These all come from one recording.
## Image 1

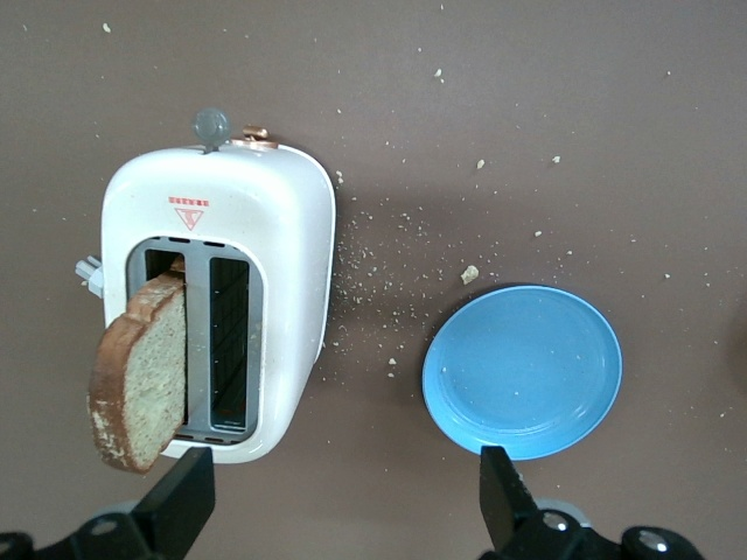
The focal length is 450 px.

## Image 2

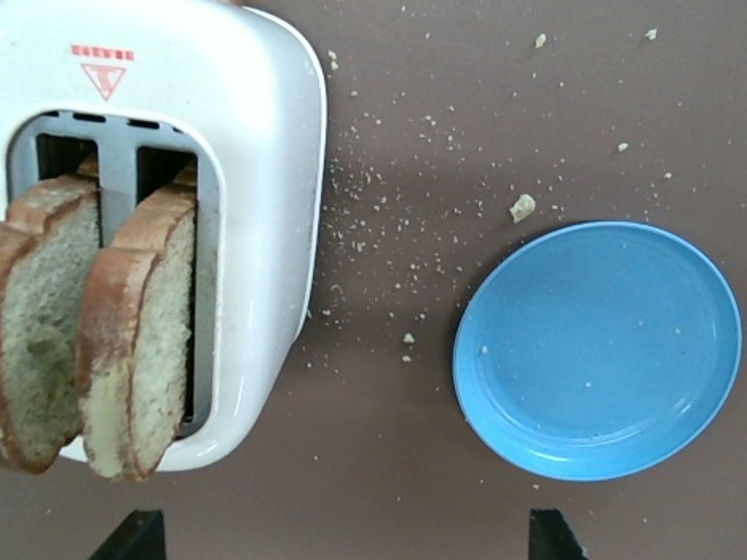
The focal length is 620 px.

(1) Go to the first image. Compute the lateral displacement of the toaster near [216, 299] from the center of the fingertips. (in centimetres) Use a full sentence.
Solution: Taken left-right from the claw, the toaster near [216, 299] is located 10 cm left.
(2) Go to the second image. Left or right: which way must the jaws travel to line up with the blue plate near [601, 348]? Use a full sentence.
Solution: To line up with the blue plate near [601, 348], the gripper must shift right.
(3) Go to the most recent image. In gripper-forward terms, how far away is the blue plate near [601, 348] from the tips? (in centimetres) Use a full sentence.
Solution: The gripper's remaining advance to be level with the blue plate near [601, 348] is 28 cm.
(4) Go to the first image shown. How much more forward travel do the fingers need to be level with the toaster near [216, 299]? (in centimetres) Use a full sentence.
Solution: Moving straight along its axis, the tool tip reaches the level of the toaster near [216, 299] after 14 cm.
